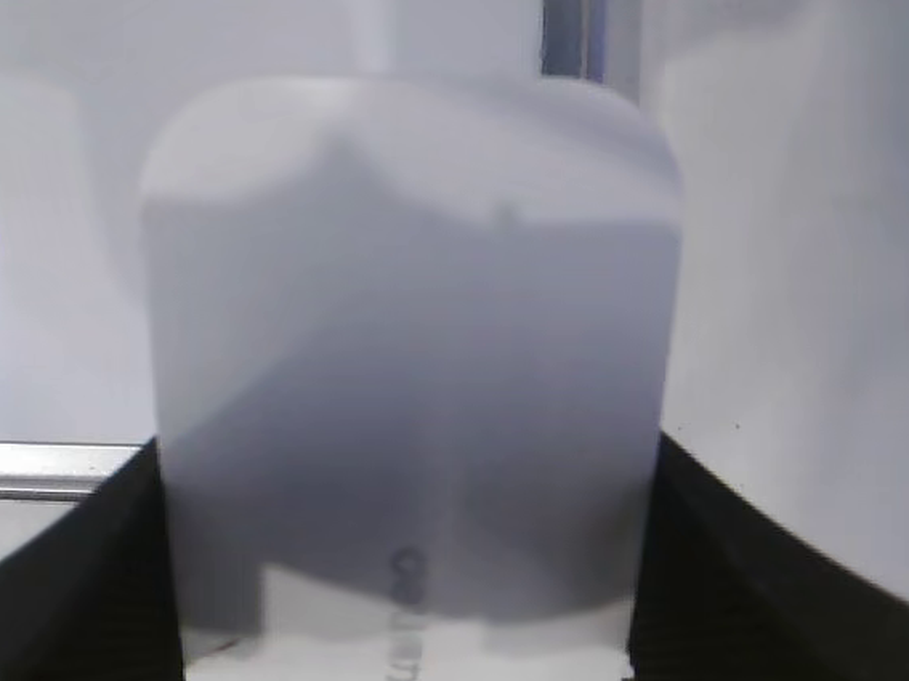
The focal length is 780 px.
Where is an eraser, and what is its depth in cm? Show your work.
Location: (411, 362)
Edges: (157, 396), (659, 396)
Size in pixels = 659 - 157 = 502 px
Real size: about 6.2 cm
Depth = focal length * real size / size in pixels = 780 * 6.2 / 502 = 9.6 cm
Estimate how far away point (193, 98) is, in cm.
24.5
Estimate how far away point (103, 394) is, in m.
0.258
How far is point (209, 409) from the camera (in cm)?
9.6
